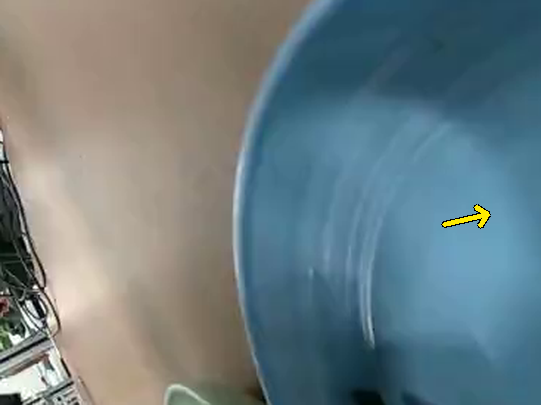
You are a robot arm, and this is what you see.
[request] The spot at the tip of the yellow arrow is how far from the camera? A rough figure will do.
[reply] About 0.11m.
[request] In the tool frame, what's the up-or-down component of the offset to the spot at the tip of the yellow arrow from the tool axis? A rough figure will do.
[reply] 0.06m up.
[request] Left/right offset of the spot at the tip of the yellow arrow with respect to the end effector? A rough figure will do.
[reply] 0.06m to the right.
